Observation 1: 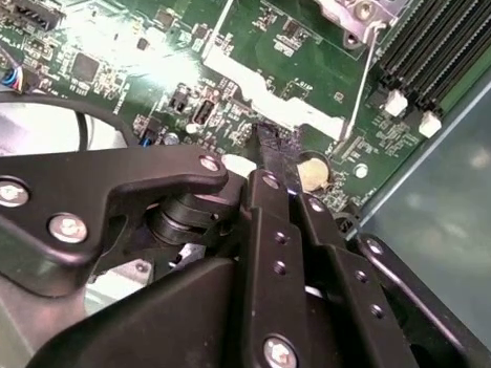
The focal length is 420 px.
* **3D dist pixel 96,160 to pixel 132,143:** 102 mm
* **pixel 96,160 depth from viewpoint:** 91 mm
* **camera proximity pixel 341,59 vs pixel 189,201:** pixel 189,201
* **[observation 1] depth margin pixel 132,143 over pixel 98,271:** 97 mm
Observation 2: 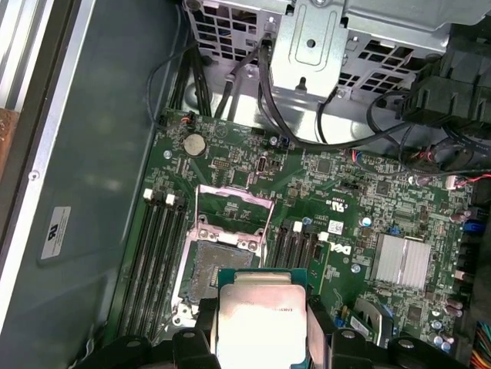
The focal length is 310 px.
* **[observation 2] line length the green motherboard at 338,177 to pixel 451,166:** 109 mm
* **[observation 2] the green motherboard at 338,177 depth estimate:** 288 mm
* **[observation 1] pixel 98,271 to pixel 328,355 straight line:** 53 mm
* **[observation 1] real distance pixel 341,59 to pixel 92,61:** 115 mm
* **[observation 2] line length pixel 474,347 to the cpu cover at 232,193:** 249 mm
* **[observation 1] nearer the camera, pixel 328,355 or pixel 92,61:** pixel 328,355
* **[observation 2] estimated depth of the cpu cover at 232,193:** 287 mm
